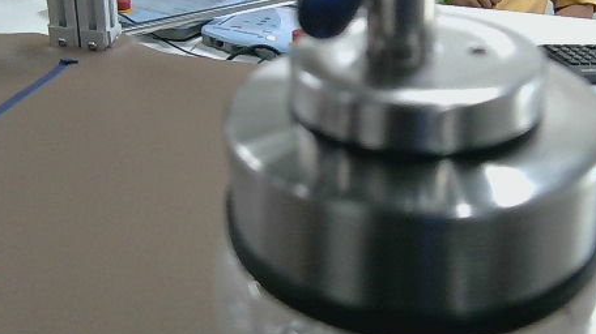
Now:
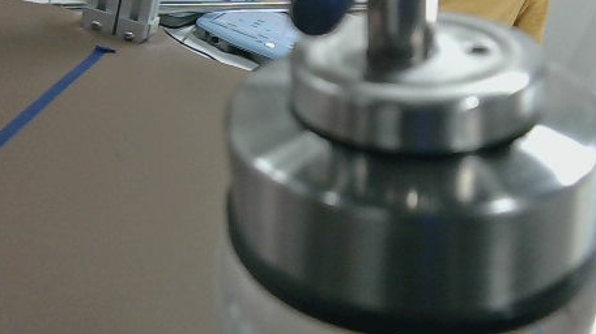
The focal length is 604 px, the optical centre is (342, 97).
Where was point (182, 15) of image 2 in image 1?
[188, 26]
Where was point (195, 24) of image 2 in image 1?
[201, 32]
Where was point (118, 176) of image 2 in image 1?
[46, 167]
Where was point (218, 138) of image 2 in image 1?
[161, 122]
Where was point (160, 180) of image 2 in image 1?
[87, 165]
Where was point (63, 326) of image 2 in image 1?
out of view
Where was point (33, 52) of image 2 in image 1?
out of view
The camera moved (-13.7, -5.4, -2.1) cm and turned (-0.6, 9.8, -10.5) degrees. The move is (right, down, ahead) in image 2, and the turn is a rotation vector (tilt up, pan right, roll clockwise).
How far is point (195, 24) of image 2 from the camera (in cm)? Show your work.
In image 1: (201, 32)
Lens distortion: small
Without the rotation = (201, 32) rotated by (0.6, -9.8, 10.5) degrees = (103, -14)
Parallax in x = 103 - 195 = -92 px
Pixels from centre = 103 - 342 = -239 px
Depth = (focal length × move right - pixels from centre × move ahead) / parallax = (604 × (-13.7) - (-239) × (-2.1)) / (-92) = (-8274.8 - 501.9) / (-92) = -8776.7 / (-92) = 95.4 cm
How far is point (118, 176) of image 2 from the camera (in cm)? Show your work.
In image 1: (46, 167)
Lens distortion: small
Without the rotation = (46, 167) rotated by (0.6, -9.8, 10.5) degrees = (-103, 97)
Parallax in x = -103 - 118 = -221 px
Pixels from centre = -103 - 342 = -445 px
Depth = (focal length × move right - pixels from centre × move ahead) / parallax = (604 × (-13.7) - (-445) × (-2.1)) / (-221) = (-8274.8 - 934.5) / (-221) = -9209.3 / (-221) = 41.7 cm
